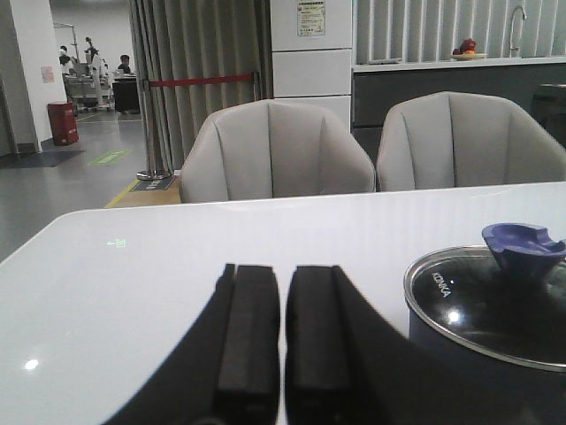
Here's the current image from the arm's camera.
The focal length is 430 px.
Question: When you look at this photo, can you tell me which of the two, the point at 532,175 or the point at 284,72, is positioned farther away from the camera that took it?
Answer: The point at 284,72 is further away.

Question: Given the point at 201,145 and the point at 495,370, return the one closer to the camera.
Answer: The point at 495,370 is the nearer one.

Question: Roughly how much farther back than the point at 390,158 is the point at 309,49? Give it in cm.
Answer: I'd say 173.5 cm.

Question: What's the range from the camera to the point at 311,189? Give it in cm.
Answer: Its depth is about 110.9 cm.

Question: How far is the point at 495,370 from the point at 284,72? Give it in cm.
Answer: Best guess: 272.6 cm.

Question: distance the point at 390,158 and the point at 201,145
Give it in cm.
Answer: That's roughly 46.0 cm.

